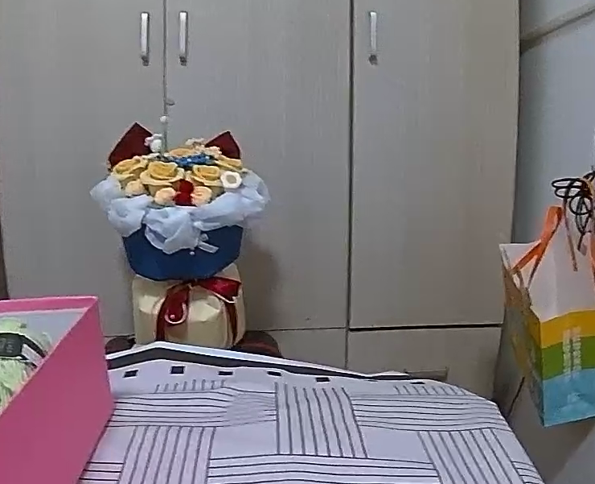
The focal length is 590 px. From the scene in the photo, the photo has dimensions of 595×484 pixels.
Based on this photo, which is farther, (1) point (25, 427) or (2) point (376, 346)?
(2) point (376, 346)

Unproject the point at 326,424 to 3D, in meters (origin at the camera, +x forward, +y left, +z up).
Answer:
(0.519, -0.026, -0.162)

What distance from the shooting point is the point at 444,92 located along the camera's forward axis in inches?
46.01

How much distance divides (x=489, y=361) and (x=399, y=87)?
0.631 m

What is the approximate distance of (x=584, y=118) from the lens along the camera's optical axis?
0.951 metres

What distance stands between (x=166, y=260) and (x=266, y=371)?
336mm

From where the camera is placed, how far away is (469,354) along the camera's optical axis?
1277mm

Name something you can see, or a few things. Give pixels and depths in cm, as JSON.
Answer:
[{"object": "beige wardrobe", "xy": [253, 72], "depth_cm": 113.3}, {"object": "bare striped bedsheet", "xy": [318, 475], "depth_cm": 43.8}, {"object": "colourful gift bag", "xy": [563, 354], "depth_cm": 79.1}, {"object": "bouquet", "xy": [181, 209], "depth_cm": 88.7}]

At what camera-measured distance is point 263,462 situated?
453 mm

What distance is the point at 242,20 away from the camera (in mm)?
1112

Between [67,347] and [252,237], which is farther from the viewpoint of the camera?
[252,237]

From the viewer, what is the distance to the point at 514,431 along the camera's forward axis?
1.220 meters

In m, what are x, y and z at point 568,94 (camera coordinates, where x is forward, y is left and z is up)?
(1.023, -0.492, 0.298)

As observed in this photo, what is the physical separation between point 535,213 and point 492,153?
5.95 inches

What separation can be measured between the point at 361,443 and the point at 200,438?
0.456 feet

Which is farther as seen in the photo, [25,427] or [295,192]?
[295,192]

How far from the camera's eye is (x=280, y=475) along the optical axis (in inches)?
17.15

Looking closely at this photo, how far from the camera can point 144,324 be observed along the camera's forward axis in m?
0.999
